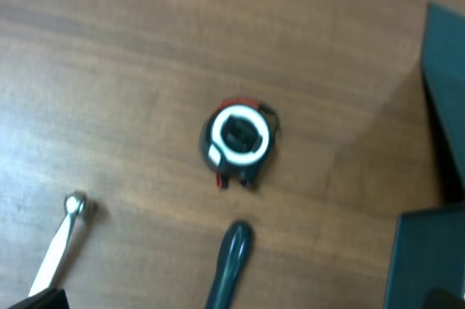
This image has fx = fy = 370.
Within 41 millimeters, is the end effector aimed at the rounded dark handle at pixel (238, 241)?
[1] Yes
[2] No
2
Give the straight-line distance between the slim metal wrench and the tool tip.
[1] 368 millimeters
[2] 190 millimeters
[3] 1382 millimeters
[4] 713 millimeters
2
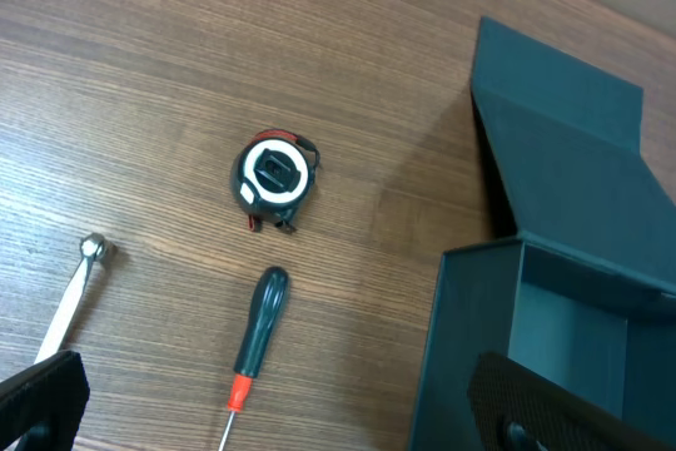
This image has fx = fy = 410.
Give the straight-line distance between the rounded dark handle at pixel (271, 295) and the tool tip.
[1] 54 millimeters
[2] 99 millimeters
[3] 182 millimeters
3
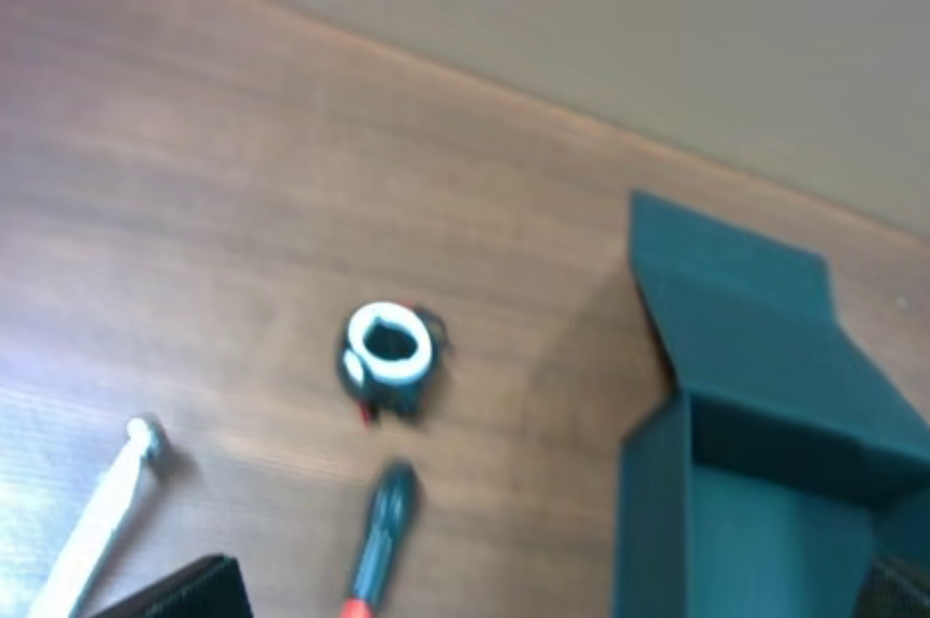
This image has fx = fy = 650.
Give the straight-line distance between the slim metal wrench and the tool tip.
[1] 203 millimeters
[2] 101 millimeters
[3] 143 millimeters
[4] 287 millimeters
4
